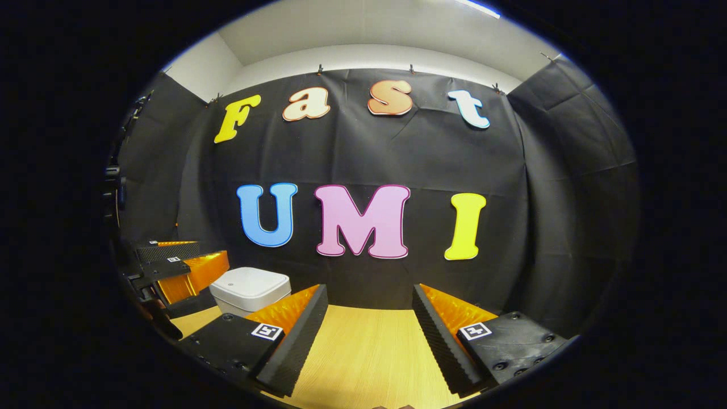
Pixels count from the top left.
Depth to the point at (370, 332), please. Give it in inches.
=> 21.7 inches.
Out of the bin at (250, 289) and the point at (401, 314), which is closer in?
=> The bin at (250, 289).
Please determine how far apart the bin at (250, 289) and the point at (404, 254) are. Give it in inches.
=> 21.8 inches.
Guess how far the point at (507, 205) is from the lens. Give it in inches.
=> 24.3 inches.
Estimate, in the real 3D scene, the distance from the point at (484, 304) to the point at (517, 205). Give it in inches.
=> 23.2 inches.
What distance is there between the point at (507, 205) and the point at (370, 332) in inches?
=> 33.1 inches.
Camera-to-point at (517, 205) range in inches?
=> 24.1 inches.
